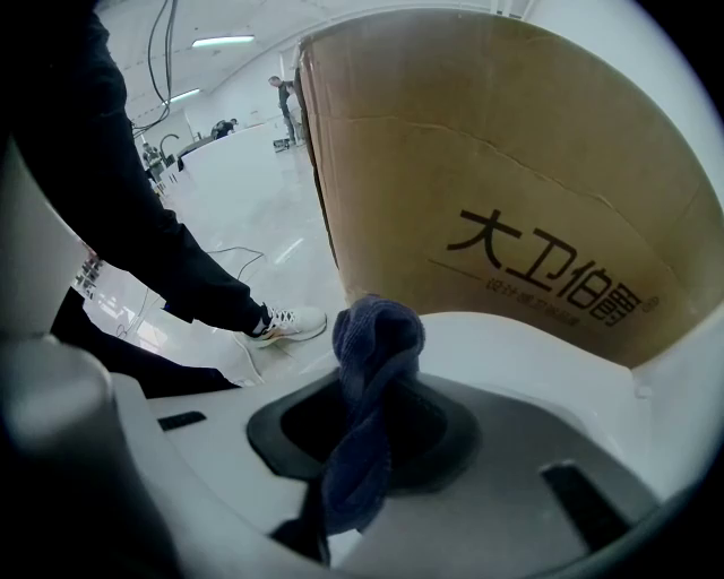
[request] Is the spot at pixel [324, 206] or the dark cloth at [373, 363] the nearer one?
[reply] dark cloth at [373, 363]
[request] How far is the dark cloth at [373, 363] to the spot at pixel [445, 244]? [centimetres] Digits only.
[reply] 20
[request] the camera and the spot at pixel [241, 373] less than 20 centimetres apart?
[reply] No
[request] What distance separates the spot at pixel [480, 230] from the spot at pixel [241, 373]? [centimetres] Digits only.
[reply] 73
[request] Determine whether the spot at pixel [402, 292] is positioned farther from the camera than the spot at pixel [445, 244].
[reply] Yes
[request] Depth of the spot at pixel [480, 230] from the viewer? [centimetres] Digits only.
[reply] 19
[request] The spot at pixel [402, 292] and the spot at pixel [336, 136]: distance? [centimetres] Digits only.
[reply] 30
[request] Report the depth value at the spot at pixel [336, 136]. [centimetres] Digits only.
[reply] 18
